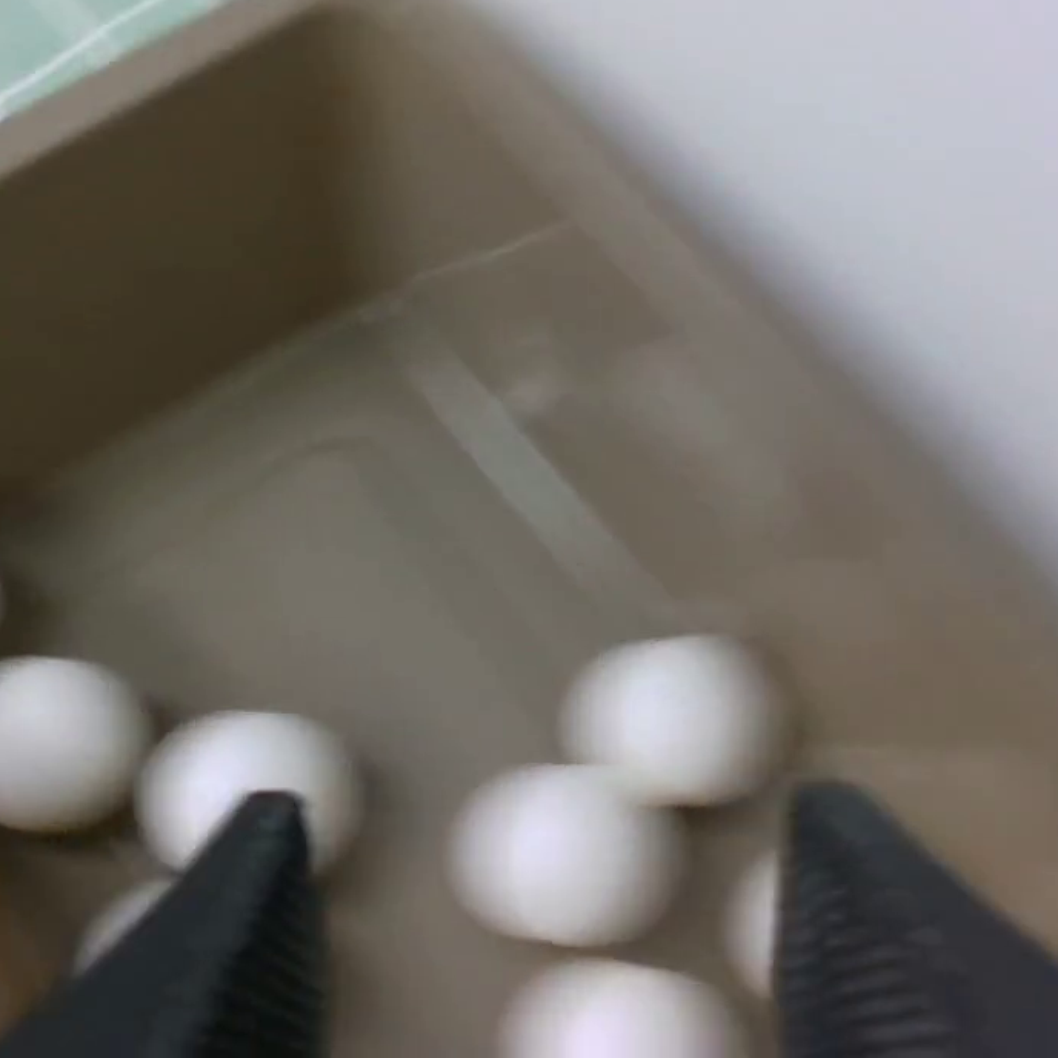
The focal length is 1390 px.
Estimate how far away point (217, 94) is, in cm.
31.2
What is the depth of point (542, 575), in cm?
36.3
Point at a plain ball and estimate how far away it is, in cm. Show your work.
Pixel: (43, 732)
Edges: (42, 657), (42, 831)
Size in the image = 831 - 657 = 174 px
Physical size ~ 4.1 cm
Depth = focal length * physical size / size in the image = 1390 * 4.1 / 174 = 32.8 cm
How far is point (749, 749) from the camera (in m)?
0.333
